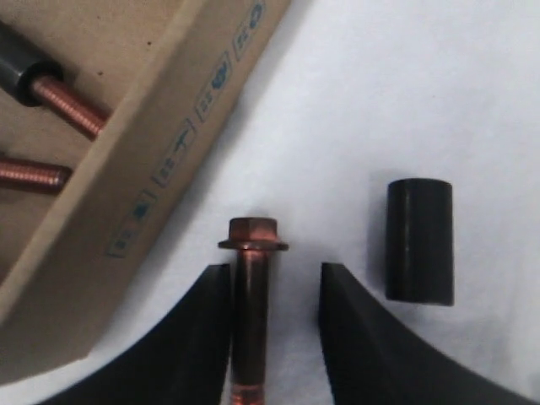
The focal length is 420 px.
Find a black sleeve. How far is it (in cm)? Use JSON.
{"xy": [419, 240], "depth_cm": 11.6}
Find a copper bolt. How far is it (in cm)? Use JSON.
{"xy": [251, 295], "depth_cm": 11.4}
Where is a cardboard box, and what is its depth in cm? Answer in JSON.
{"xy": [144, 186], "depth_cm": 10.8}
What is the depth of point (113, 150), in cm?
8.5
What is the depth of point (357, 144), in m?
0.143
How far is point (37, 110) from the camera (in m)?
0.147
